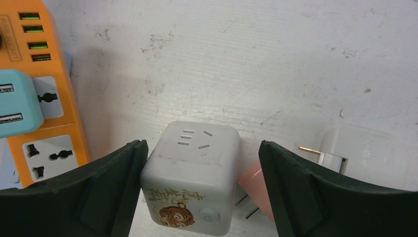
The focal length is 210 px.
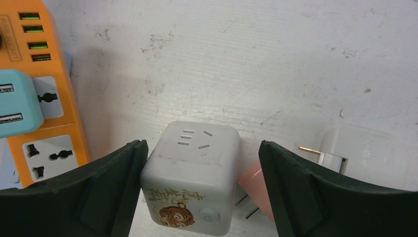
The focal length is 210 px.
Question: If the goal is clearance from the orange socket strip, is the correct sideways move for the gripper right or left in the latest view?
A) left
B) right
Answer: B

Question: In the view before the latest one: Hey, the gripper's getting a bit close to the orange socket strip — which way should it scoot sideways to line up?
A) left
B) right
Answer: A

